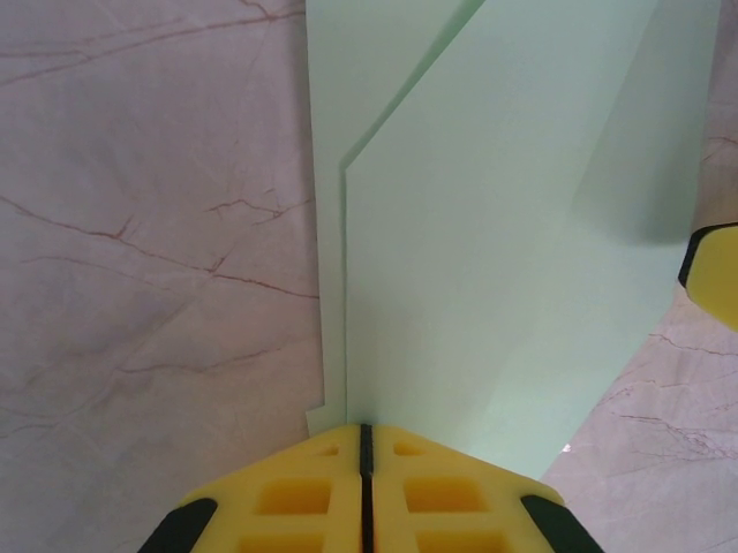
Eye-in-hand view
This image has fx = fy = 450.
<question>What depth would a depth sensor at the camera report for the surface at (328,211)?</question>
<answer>78 mm.</answer>
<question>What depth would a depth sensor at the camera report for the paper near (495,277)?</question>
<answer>94 mm.</answer>
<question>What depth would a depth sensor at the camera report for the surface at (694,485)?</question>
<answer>148 mm.</answer>
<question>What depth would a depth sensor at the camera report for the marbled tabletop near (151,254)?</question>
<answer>70 mm.</answer>
